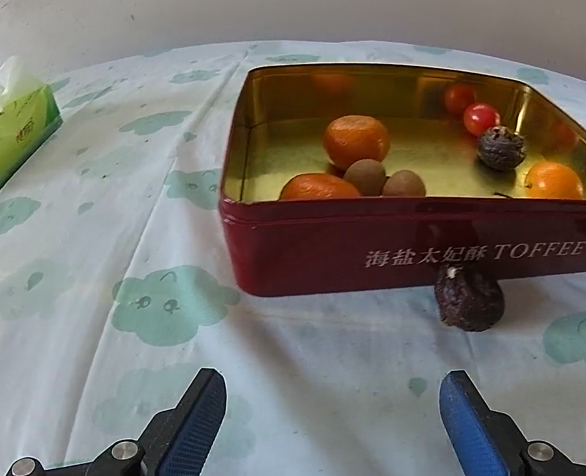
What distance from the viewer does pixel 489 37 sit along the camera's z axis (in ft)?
1.80

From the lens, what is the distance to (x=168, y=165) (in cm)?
25.8

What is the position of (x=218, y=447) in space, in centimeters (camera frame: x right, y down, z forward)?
(-2.9, 7.4, 11.9)

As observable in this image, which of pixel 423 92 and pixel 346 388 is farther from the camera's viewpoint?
pixel 423 92

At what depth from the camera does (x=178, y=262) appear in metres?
0.19

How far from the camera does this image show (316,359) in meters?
0.14

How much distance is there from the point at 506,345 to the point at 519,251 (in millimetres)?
46

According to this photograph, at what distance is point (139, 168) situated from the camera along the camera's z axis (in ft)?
0.85

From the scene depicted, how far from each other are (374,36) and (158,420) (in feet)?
2.20

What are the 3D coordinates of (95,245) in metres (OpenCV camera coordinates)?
(-0.117, 0.002, 0.202)

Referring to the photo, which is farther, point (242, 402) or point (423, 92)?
point (423, 92)

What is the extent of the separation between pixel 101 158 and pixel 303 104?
0.17 metres

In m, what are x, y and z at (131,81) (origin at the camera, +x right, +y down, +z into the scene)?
(-0.214, -0.208, 0.434)

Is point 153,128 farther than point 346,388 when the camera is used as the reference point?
Yes

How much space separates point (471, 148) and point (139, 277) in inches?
9.84

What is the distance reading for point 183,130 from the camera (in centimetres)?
30.0

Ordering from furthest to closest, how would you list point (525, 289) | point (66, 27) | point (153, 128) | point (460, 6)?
point (66, 27) > point (460, 6) > point (153, 128) > point (525, 289)

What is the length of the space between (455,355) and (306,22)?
62.2cm

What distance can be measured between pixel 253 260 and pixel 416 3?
1.994ft

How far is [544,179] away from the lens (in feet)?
0.63

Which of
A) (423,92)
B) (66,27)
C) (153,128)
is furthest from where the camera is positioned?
(66,27)

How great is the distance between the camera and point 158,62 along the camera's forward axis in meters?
0.47

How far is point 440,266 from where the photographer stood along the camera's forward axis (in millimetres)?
160
